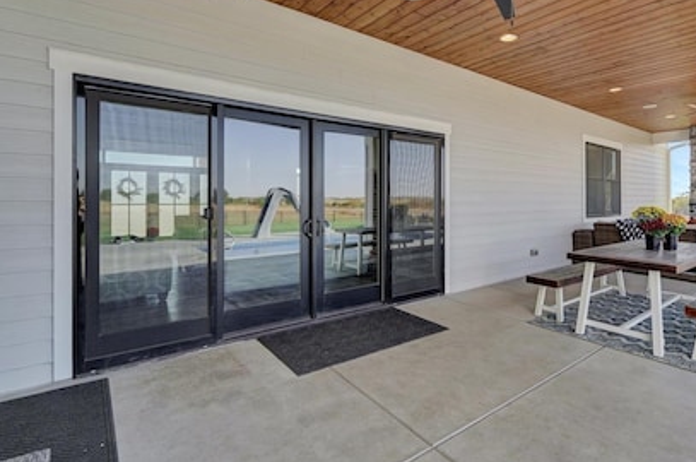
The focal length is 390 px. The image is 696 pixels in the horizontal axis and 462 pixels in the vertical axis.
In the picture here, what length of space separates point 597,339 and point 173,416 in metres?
3.30

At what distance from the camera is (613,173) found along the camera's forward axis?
25.5ft

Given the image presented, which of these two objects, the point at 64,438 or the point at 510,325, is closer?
the point at 64,438

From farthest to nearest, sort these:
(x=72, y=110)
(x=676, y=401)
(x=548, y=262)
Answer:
(x=548, y=262) > (x=72, y=110) > (x=676, y=401)

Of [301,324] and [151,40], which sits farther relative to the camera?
[301,324]

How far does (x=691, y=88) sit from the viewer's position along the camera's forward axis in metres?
5.18

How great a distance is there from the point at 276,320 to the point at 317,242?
855 mm

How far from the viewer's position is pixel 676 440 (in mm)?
1834

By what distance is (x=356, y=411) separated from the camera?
250cm

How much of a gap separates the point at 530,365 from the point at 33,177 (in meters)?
3.80

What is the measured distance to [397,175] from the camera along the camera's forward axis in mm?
4670

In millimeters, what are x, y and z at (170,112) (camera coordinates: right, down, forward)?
(-1405, -1019, 3557)

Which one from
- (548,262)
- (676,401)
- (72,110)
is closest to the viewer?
(676,401)

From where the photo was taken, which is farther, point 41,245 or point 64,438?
point 41,245

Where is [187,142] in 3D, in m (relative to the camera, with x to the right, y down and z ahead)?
(-1.29, -0.78, 3.63)

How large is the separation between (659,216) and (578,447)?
9.48ft

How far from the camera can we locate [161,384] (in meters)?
3.13

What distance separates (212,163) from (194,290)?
1116mm

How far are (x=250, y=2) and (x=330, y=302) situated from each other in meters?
3.04

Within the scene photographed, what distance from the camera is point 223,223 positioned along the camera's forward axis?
3762mm

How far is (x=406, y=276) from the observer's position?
4.83m

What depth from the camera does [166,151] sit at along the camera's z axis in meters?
3.58

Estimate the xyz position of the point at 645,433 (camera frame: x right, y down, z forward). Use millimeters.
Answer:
(1643, 1111, 1920)
